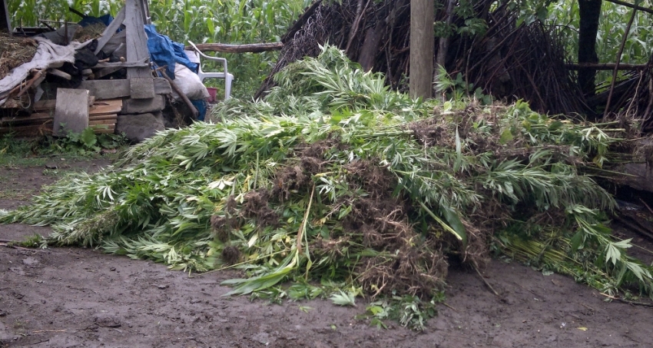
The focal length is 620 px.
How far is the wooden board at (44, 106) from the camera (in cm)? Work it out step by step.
Edge pixels: (33, 106), (55, 105)
Physical size ≈ 29.6 cm
Apparent size = √((55 - 33)² + (106 - 105)²) = 22 px
Depth = focal length × physical size / apparent size = 620 × 29.6 / 22 = 834.2 cm
